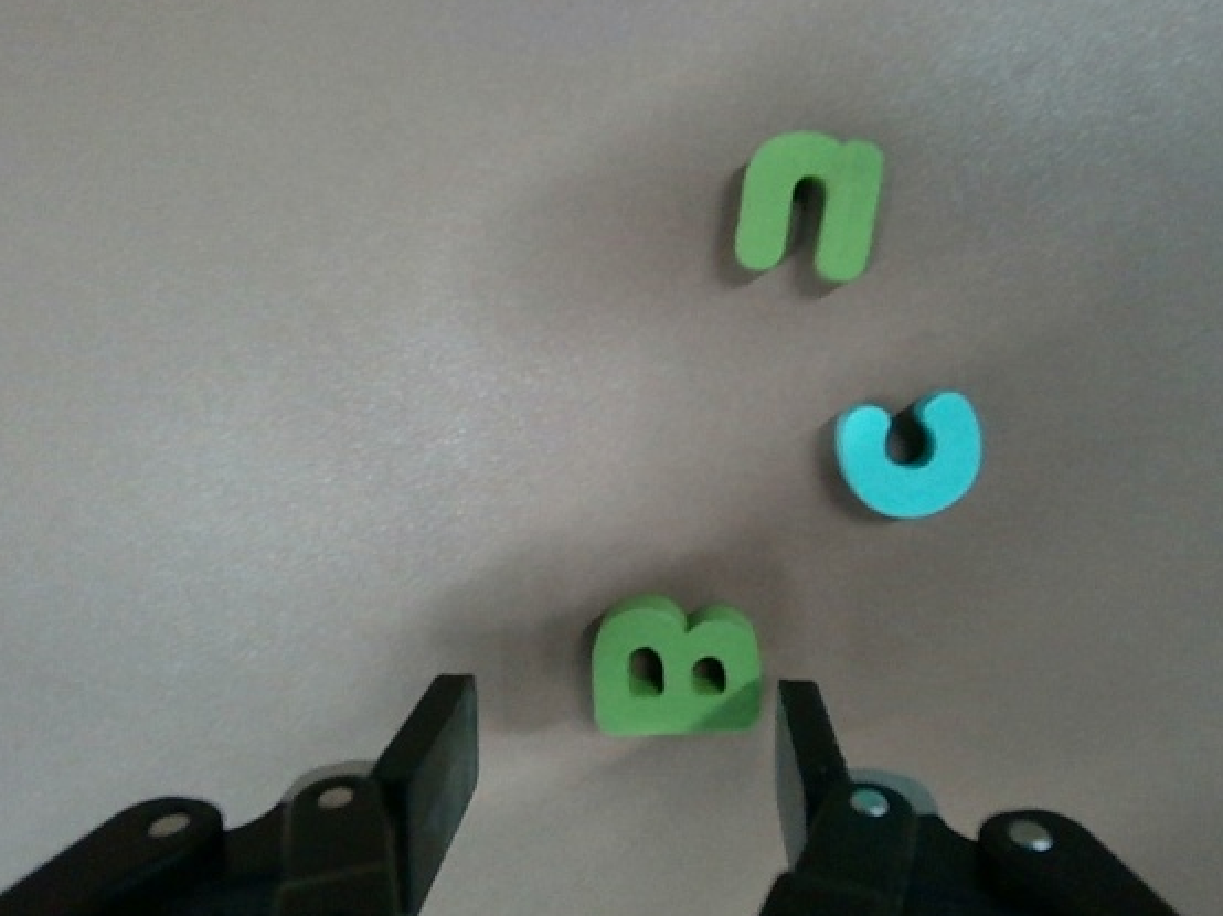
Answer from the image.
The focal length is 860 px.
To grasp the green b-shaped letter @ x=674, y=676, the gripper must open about 3 centimeters.
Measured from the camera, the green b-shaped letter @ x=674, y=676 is 16 centimeters away.
